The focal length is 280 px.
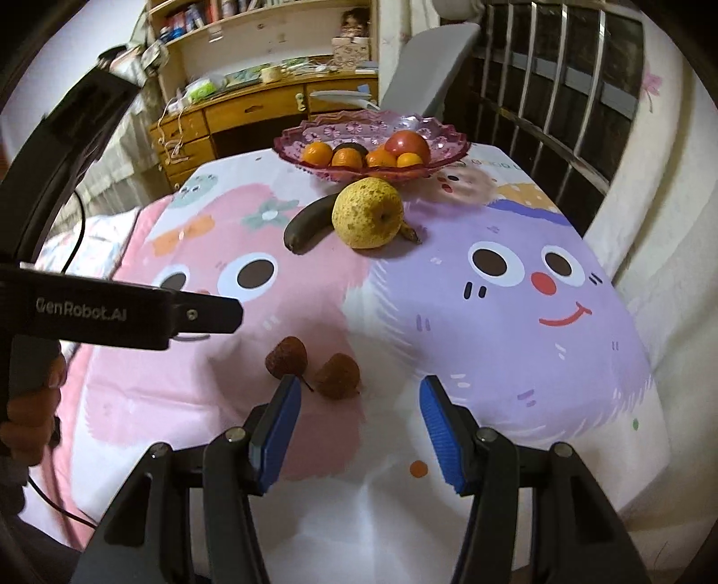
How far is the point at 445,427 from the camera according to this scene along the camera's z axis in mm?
87

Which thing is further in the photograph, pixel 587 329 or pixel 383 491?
pixel 587 329

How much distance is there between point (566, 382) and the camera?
184mm

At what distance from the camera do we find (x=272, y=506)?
0.15 meters

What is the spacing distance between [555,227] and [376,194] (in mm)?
273

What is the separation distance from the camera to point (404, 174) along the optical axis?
0.27 meters

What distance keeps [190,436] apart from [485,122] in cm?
100.5

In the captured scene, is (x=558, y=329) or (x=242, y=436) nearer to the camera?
(x=242, y=436)

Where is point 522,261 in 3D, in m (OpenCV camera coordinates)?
(0.181, -0.054, 0.266)

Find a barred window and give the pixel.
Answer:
(561,90)

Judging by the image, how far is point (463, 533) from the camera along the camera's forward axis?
0.13 m

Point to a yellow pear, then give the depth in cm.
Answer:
(368,211), 23.1 cm

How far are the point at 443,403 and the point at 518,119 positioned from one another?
30.01 inches

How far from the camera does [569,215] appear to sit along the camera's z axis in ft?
1.42

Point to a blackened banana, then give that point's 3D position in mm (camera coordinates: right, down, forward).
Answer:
[305, 225], at (-57, -88, 275)

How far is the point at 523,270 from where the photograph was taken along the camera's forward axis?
0.26 m

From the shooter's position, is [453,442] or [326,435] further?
[326,435]

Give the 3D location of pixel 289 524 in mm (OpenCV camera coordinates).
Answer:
(-47, 144, 139)

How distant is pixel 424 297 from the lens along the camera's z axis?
24.2 cm

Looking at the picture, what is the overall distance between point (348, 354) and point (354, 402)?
4.0 cm

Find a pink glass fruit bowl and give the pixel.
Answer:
(448,138)
